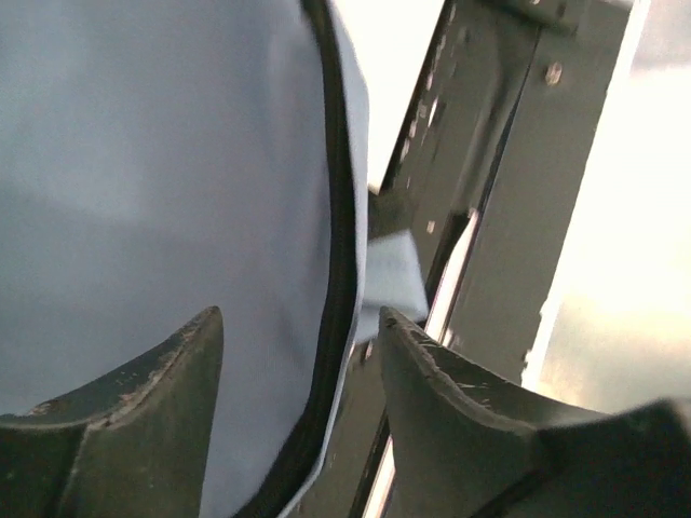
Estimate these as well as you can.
### What's the distance between the gripper's fingertips and the bag at (106, 150) in mm? Number only.
124

